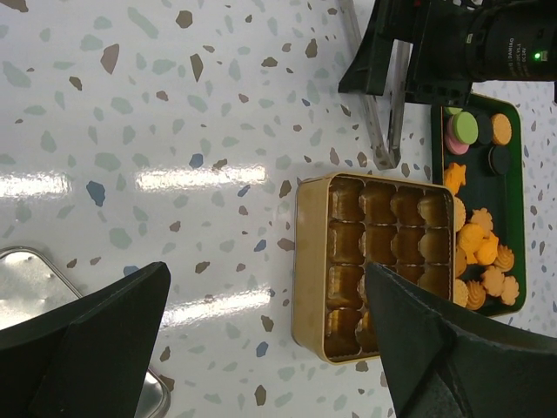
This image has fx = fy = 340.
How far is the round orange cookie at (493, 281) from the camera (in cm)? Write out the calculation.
Physical size ≈ 4.2 cm
Edges: (493, 266), (493, 295)
Apparent size = 295 - 266 = 29 px
Depth = focal length * physical size / apparent size = 340 * 4.2 / 29 = 49.2 cm
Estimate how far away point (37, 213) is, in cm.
26.1
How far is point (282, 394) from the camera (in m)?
0.347
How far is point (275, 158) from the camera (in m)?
0.354
